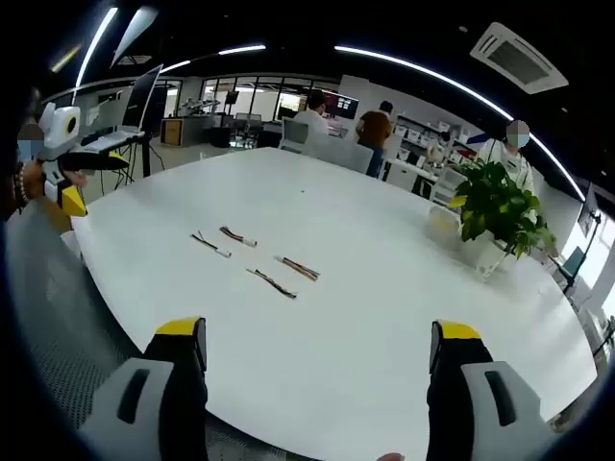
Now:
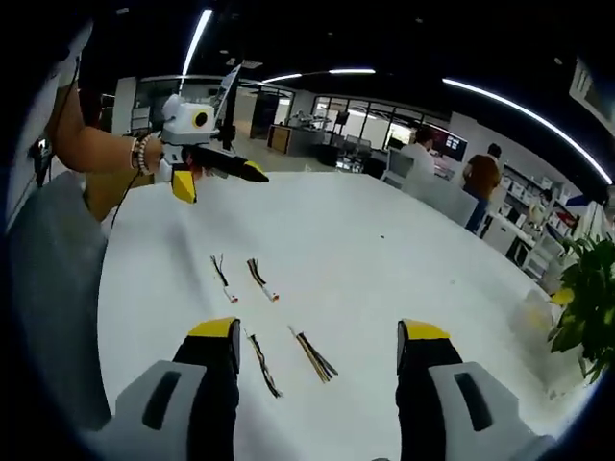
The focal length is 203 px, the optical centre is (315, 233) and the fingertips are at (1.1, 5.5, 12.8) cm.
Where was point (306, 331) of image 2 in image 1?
[286, 255]
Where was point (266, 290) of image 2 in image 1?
[247, 241]
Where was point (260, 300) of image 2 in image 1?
[245, 249]
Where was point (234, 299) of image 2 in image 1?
[229, 254]
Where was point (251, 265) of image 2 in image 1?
[224, 231]
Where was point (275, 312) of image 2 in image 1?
[260, 252]
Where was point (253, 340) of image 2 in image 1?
[258, 272]
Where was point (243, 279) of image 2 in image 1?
[225, 240]
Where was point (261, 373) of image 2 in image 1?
[274, 287]
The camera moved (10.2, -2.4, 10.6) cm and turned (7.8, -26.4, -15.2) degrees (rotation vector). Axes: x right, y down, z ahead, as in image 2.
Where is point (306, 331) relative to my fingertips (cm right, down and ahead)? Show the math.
Match in image 1: (286, 255)
Lens distortion: small
With the camera's turn undone = (286, 255) rotated by (-7.8, 26.4, 15.2) degrees = (372, 289)
Shift in x = 372 - 306 = 66 px
Pixels from centre = 372 - 315 = 57 px
Depth = (focal length * move right - pixels from centre * move ahead) / shift = (203 * 10.2 - 57 * 10.6) / 66 = (2070.6 - 604.2) / 66 = 1466.4 / 66 = 22.2 cm
Right of the camera ≈ -1.0 cm
Down from the camera ≈ 11.7 cm
From the fingertips = (right, down, depth) - fingertips = (-1.0, 11.7, 22.2) - (1.1, 5.5, 12.8) = (-2.1, 6.2, 9.4) cm
Between the fingers? no
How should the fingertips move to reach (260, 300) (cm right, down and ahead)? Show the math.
Match in image 1: (245, 249)
Lens distortion: small
With the camera's turn undone = (245, 249) rotated by (-7.8, 26.4, 15.2) degrees = (335, 270)
Shift in x = 335 - 260 = 75 px
Pixels from centre = 335 - 315 = 20 px
Depth = (focal length * move right - pixels from centre * move ahead) / shift = (203 * 10.2 - 20 * 10.6) / 75 = (2070.6 - 212) / 75 = 1858.6 / 75 = 24.8 cm
Right of the camera ≈ -7.1 cm
Down from the camera ≈ 8.7 cm
From the fingertips = (right, down, depth) - fingertips = (-7.1, 8.7, 24.8) - (1.1, 5.5, 12.8) = (-8.2, 3.2, 12.0) cm
Between the fingers? no
